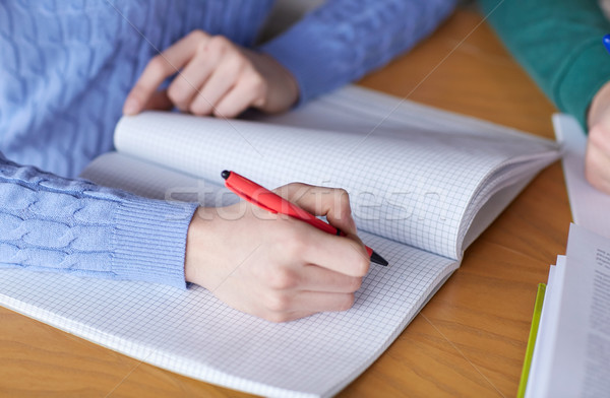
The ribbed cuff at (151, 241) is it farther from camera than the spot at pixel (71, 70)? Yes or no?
no

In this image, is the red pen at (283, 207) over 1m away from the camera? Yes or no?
no

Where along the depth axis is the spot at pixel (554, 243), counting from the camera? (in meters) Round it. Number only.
0.68

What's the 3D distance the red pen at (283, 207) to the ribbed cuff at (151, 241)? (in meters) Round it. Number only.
0.10

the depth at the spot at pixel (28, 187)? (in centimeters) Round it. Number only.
64

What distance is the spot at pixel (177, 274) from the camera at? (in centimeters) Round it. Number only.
61

